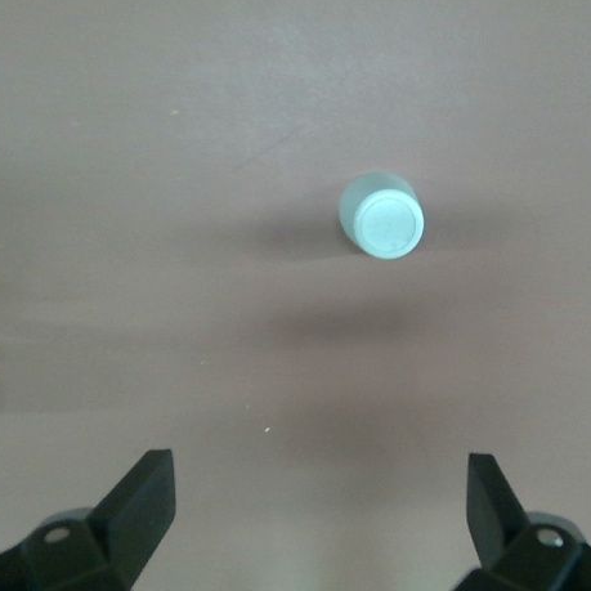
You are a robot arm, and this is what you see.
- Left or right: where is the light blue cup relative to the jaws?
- Right
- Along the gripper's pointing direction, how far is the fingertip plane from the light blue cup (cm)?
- 23.8 cm
